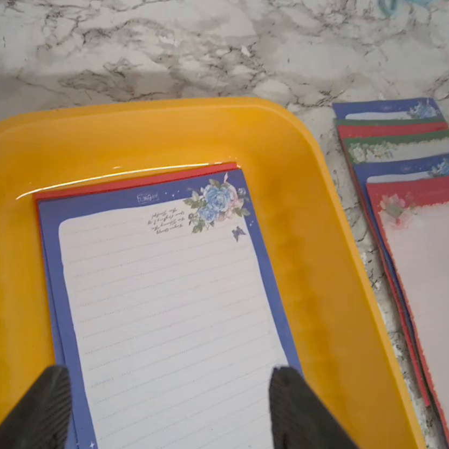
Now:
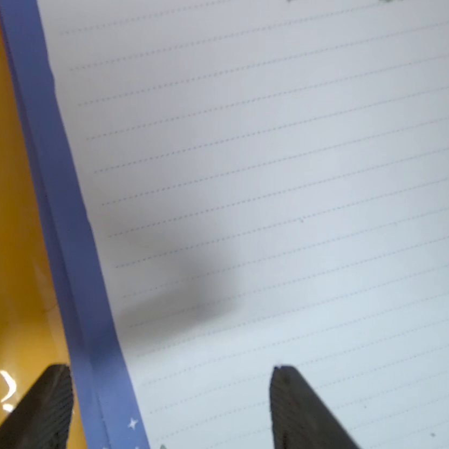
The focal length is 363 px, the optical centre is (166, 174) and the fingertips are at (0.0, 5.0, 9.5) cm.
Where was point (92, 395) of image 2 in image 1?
[72, 428]
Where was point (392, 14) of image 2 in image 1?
[198, 237]
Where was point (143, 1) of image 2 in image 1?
[101, 235]
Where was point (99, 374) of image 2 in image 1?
[75, 415]
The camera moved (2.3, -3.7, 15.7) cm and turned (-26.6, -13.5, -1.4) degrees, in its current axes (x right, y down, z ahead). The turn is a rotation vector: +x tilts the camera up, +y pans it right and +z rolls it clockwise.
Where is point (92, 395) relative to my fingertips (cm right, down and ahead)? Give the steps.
In image 1: (72, 428)
Lens distortion: small
With the camera's turn undone = (72, 428) rotated by (26.6, 13.5, 1.4) degrees = (166, 222)
Disparity in y = 222 - 395 = -173 px
Pixels from centre = 222 - 174 = 48 px
Depth = (focal length × move down - pixels from centre × move ahead) / disparity = (363 × (-3.7) - 48 × 15.7) / (-173) = (-1343.1 - 753.6) / (-173) = -2096.7 / (-173) = 12.1 cm
Right of the camera ≈ -2.5 cm
Down from the camera ≈ 6.9 cm
From the fingertips = (right, down, depth) - fingertips = (-2.5, 6.9, 12.1) - (0.0, 5.0, 9.5) = (-2.5, 1.9, 2.6) cm
Between the fingers? no
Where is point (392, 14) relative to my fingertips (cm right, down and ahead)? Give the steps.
In image 1: (198, 237)
Lens distortion: small
With the camera's turn undone = (198, 237) rotated by (26.6, 13.5, 1.4) degrees = (292, 65)
Disparity in x = 292 - 392 = -100 px
Pixels from centre = 292 - 166 = 126 px
Depth = (focal length × move right - pixels from centre × move ahead) / disparity = (363 × 2.3 - 126 × 15.7) / (-100) = (834.9 - 1978.2) / (-100) = -1143.3 / (-100) = 11.4 cm
Right of the camera ≈ 7.1 cm
Down from the camera ≈ -4.7 cm
From the fingertips = (right, down, depth) - fingertips = (7.1, -4.7, 11.4) - (0.0, 5.0, 9.5) = (7.1, -9.7, 1.9) cm
Between the fingers? no
